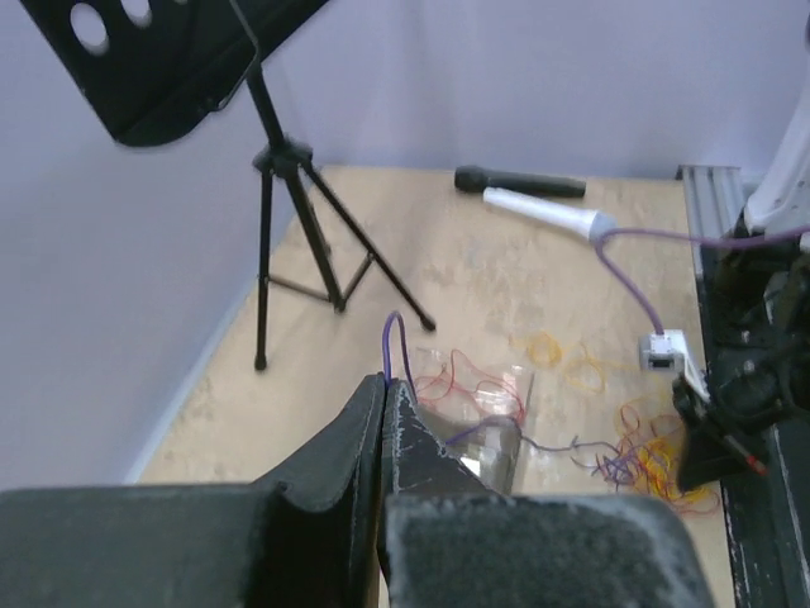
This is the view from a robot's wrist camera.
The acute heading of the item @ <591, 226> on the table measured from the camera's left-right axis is 37 deg.
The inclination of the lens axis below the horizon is 49 deg.
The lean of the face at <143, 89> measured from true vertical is 10 deg.
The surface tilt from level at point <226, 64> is 23 deg.
